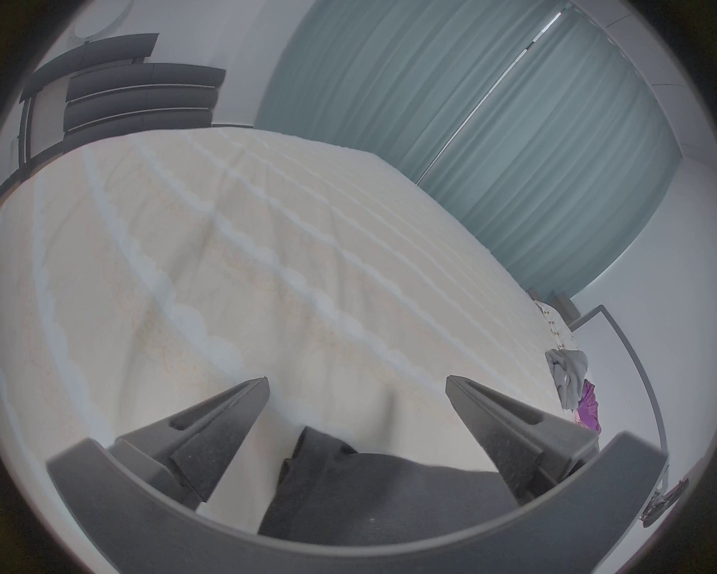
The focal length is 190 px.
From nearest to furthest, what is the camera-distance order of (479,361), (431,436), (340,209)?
(431,436) < (479,361) < (340,209)

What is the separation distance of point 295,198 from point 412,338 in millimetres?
216

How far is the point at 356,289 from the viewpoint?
0.602 ft

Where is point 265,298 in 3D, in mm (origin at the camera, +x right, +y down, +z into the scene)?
(-65, 8, 127)

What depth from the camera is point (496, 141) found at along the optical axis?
2.983ft

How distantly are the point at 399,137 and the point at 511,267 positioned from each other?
1.302 metres

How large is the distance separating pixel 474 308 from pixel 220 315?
0.364m

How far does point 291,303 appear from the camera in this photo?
136 millimetres

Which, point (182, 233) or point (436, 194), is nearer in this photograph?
point (182, 233)

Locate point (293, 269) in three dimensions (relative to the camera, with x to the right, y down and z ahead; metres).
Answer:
(-0.054, -0.014, 0.157)

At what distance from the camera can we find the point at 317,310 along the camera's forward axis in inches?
5.71

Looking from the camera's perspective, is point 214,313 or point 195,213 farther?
point 195,213

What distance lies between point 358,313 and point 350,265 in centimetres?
5.8

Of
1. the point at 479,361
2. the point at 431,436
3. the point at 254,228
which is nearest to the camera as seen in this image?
the point at 431,436

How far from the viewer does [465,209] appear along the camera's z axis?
122.6cm

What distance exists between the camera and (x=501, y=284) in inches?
24.60

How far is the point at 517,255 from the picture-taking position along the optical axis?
4.028ft

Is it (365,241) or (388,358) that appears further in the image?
(365,241)

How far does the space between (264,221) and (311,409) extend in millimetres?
168

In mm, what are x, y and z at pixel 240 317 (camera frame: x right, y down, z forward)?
(-74, 19, 109)

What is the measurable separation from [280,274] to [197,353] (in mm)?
82

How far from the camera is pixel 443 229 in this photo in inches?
23.41

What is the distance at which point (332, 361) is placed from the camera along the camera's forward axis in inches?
4.99
